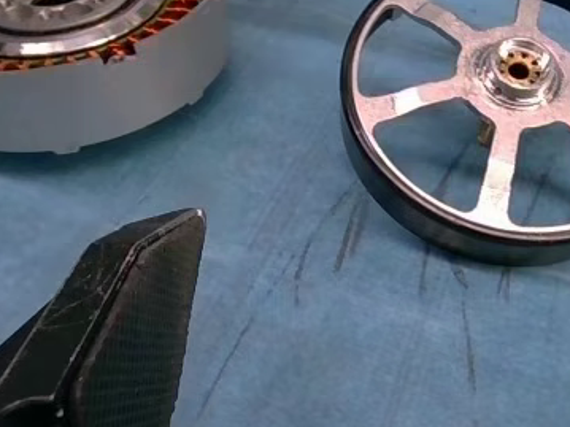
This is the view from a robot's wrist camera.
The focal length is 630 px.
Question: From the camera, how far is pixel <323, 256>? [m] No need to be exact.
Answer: About 0.15 meters from the camera.

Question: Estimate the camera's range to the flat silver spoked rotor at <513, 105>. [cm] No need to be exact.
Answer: About 14 centimeters from the camera.

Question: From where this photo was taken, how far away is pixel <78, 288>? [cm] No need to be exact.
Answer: 7 centimeters from the camera.

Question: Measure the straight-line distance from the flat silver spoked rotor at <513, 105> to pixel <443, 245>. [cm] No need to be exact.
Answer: Straight line: 4 centimeters.

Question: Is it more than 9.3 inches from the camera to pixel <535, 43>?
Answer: no

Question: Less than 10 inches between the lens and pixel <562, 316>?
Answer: yes

